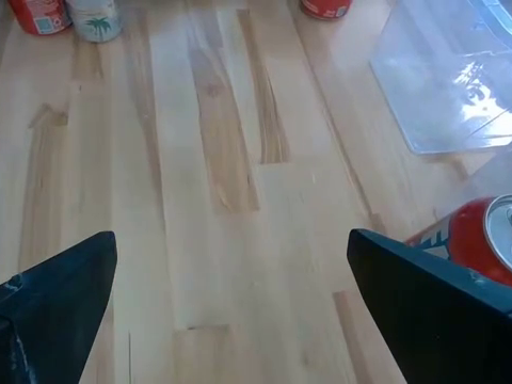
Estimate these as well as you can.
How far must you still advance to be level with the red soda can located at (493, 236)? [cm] Around 6.8 cm
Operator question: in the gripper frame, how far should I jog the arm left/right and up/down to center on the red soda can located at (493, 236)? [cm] Right: 14.3 cm; down: 3.2 cm
